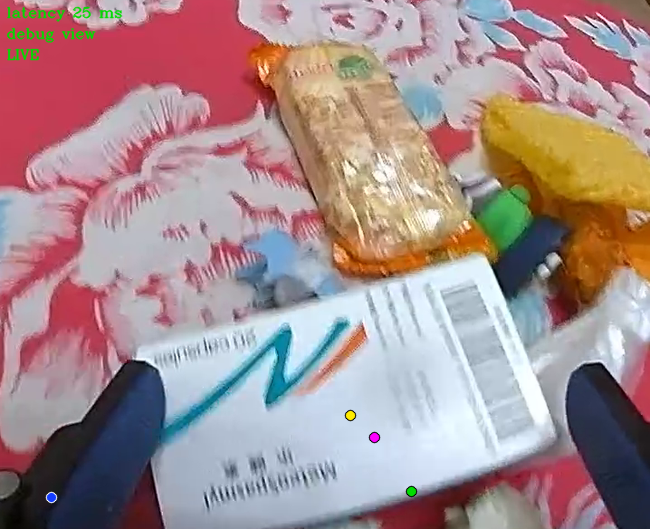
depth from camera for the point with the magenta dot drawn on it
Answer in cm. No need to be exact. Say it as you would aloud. Eleven centimetres.
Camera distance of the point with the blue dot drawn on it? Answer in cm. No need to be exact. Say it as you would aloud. Seven centimetres.
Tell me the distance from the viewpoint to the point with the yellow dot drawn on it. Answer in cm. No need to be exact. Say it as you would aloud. Eleven centimetres.
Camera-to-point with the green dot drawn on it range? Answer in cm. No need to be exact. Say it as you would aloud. Eleven centimetres.
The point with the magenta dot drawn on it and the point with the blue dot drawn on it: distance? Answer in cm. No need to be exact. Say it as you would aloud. Seven centimetres.
